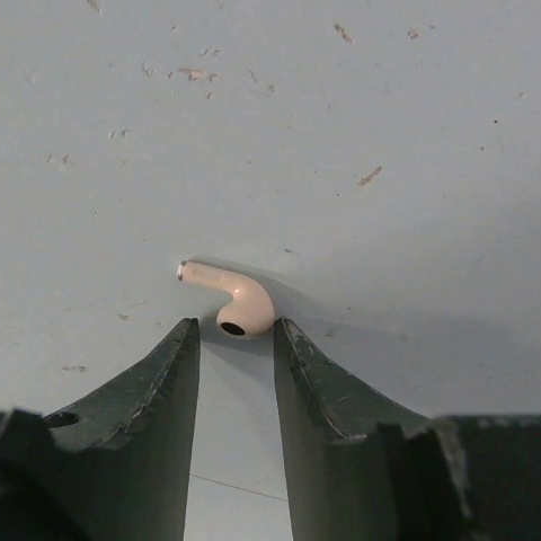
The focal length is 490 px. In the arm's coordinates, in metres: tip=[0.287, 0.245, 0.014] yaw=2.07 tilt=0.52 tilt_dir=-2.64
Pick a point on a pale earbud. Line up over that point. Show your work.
Pale earbud: pixel (234, 302)
Spot straight below the gripper: (235, 328)
Error right in the picture: about 0.000 m
Error up in the picture: about 0.009 m
Picture right, in the arm's axes = (cos(yaw), sin(yaw)) = (cos(2.07), sin(2.07)) = (-0.479, 0.878)
Picture up, in the arm's axes = (-sin(yaw), cos(yaw)) = (-0.878, -0.479)
Move = error right * picture right + error up * picture up = 0.000 * (-0.479, 0.878) + 0.009 * (-0.878, -0.479) = (-0.008, -0.004) m
Goal = tip + move = (0.287, 0.245) + (-0.008, -0.004) = (0.279, 0.241) m
Length of the move = sqrt((-0.008)^2 + (-0.004)^2) = 0.009 m
Lined up to begin with (within 0.02 m)? 0.009 < 0.02, so yes
